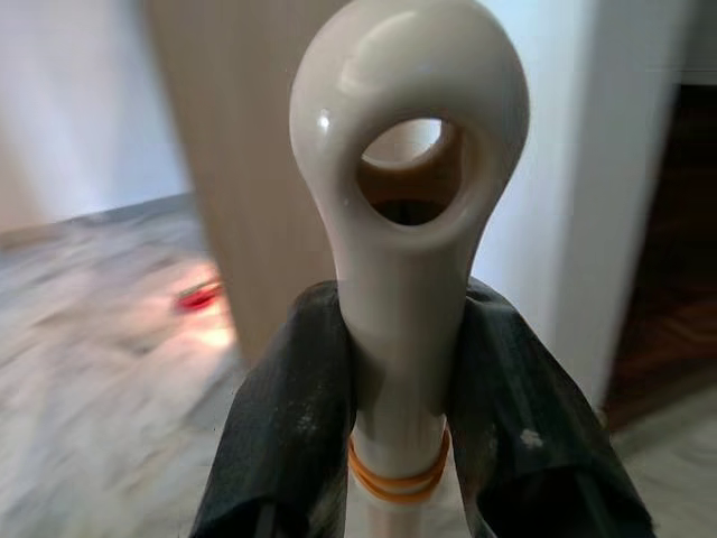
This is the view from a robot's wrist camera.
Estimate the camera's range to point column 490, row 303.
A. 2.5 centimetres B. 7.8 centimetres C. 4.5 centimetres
B. 7.8 centimetres
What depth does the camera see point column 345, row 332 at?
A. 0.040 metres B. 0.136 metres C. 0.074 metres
C. 0.074 metres
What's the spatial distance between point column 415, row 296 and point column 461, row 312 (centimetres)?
1.1 centimetres
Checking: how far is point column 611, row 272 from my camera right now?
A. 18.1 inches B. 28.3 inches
B. 28.3 inches
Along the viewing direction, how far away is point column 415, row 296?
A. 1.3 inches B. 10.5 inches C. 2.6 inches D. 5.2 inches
C. 2.6 inches
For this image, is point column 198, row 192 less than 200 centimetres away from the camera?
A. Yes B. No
A. Yes
